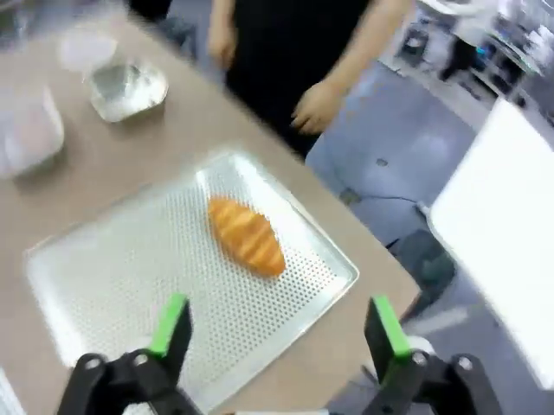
### How far away does pixel (465,76) sit from the point where this was shot? Reply in plain English.
As far as I can tell, pixel (465,76) is 331.6 centimetres from the camera.

### Please compare pixel (386,98) and pixel (524,119) and say which is nearer to the camera. Reply in plain English.
Looking at pixel (386,98) and pixel (524,119), what sits nearer the lens is pixel (524,119).

### Assess if pixel (541,194) is at a larger distance from the camera than pixel (97,218).
Yes.

### checking depth order, pixel (521,388) or pixel (533,194) nearer the camera? Reply in plain English.
When pixel (521,388) and pixel (533,194) are compared by distance to the camera, the closer is pixel (533,194).

### Length of the straight line joining pixel (465,76) and pixel (386,98)? Reply in plain English.
The estimated distance from pixel (386,98) to pixel (465,76) is 190.2 centimetres.

### Measure the straight-line distance from pixel (521,388) to pixel (524,119). Reply in plain English.
Pixel (521,388) and pixel (524,119) sit about 173.3 centimetres from each other.

